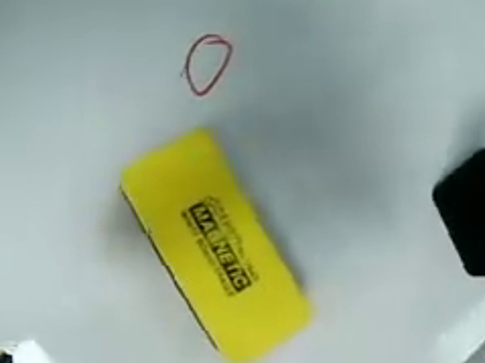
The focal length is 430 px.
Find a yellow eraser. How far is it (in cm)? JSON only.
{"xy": [197, 218], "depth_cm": 19.5}
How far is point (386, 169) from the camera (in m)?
0.259
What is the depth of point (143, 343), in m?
0.202
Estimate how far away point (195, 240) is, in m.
0.193
